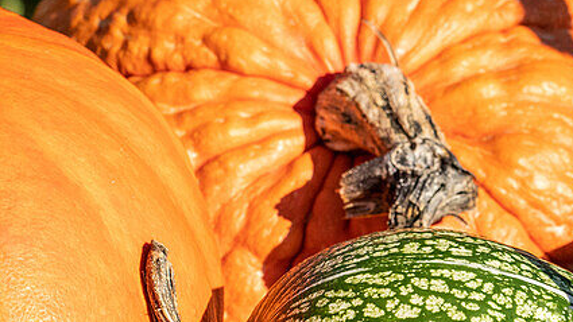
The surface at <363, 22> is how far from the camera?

approx. 105.2 cm

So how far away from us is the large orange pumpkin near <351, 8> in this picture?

approx. 105.9 cm

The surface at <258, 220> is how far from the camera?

approx. 99.1 cm

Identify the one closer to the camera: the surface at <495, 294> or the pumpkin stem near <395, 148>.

the surface at <495, 294>

